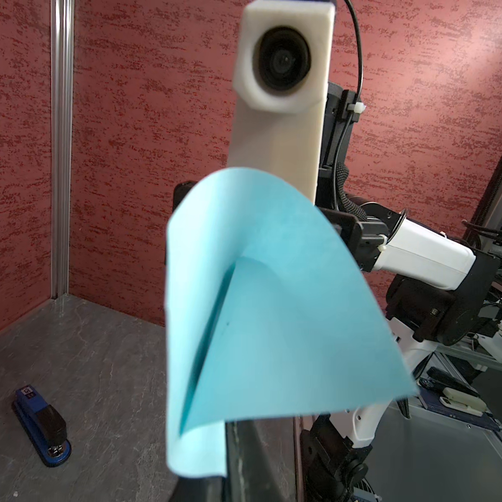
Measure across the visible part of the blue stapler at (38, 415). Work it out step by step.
True size ≈ 15.0 cm
Endpoints: (23, 387), (64, 461)
Size in the image = √((64 - 23)² + (461 - 387)²) = 85 px
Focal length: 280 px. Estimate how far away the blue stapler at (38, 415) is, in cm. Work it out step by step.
Depth = focal length · true size / size in the image = 280 · 15.0 / 85 = 49.4 cm
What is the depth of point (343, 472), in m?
0.450
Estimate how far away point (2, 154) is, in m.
0.599
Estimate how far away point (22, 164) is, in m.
0.653
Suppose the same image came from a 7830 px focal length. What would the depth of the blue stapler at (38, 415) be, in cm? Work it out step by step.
Depth = focal length · true size / size in the image = 7830 · 15.0 / 85 = 1381.8 cm
